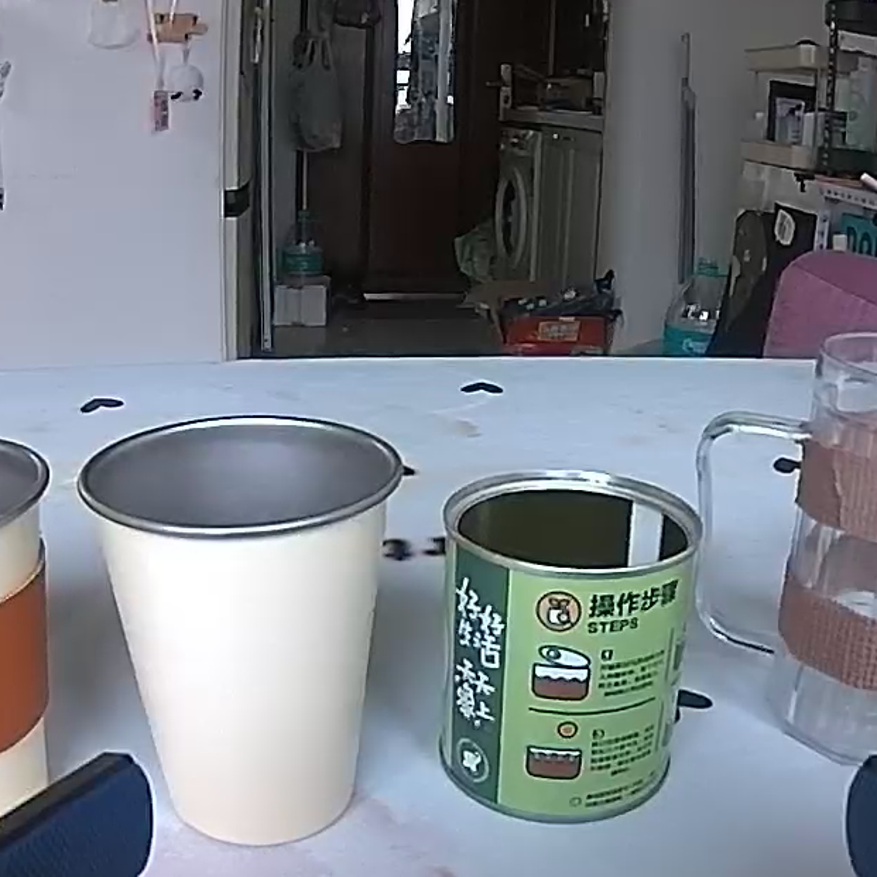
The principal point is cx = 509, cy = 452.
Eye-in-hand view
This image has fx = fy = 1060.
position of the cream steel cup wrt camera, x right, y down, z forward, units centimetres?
[-5.6, 2.3, 23.2]
